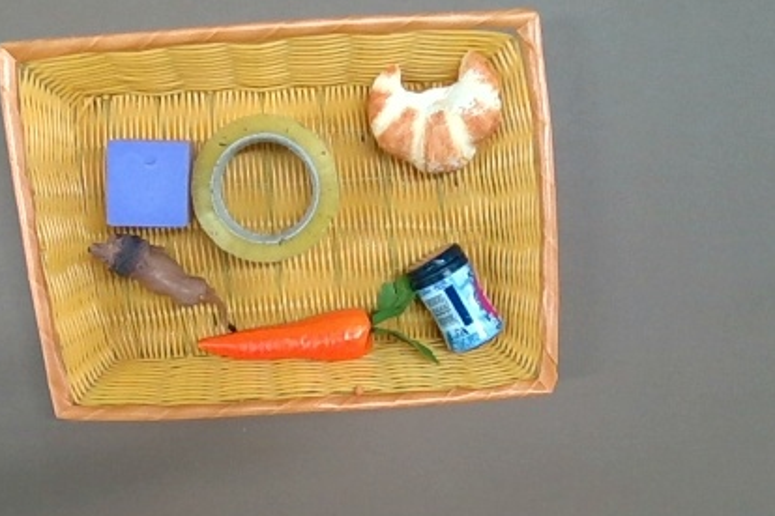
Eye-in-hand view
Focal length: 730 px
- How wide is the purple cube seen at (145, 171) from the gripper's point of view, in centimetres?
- 6.0 cm
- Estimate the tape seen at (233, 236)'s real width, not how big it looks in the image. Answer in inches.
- 4.5 in
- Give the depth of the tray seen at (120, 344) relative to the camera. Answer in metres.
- 0.609 m
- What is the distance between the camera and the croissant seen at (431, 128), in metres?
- 0.537 m
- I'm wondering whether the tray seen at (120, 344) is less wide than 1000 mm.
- yep
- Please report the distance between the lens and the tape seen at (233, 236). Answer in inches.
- 22.3 in
